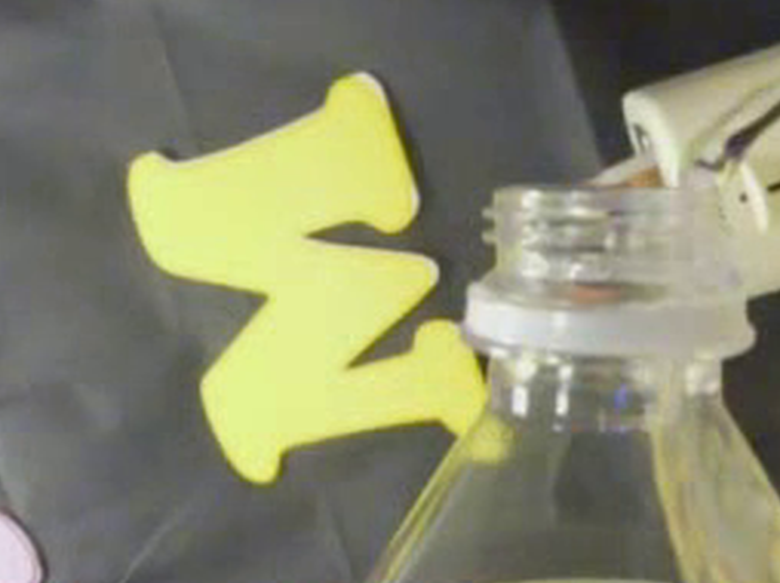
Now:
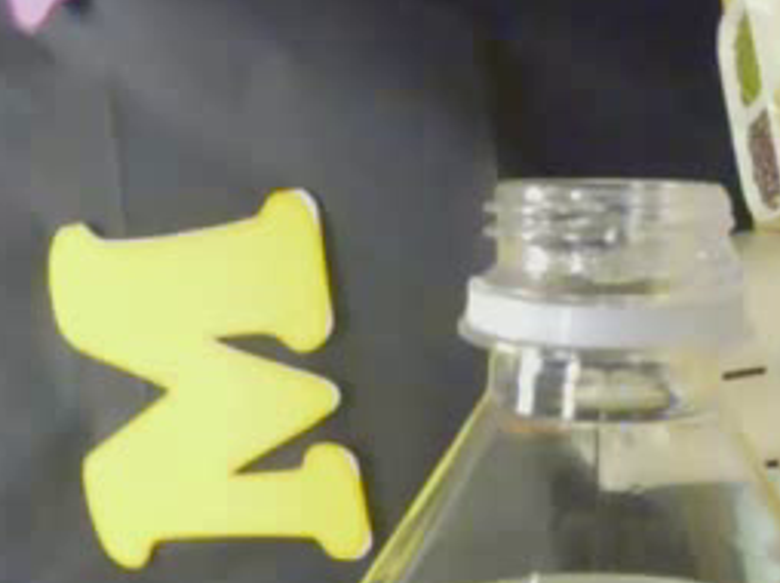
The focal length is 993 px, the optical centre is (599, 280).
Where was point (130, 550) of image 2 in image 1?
[260, 465]
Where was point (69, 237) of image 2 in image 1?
[143, 167]
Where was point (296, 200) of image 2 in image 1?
[359, 84]
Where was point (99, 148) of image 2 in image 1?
[154, 74]
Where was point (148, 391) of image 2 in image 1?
[250, 301]
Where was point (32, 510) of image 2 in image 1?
[159, 445]
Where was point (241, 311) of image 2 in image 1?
[325, 205]
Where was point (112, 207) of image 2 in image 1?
[178, 128]
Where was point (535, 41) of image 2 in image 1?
out of view
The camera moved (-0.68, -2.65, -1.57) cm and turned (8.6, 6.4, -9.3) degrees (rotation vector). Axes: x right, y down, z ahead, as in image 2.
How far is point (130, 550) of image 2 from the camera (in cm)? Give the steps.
Match in image 1: (260, 465)
Lens distortion: too large to triangulate
Depth ≈ 82.2 cm
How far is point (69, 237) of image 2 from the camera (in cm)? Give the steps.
Match in image 1: (143, 167)
Lens distortion: too large to triangulate
Depth ≈ 80.0 cm
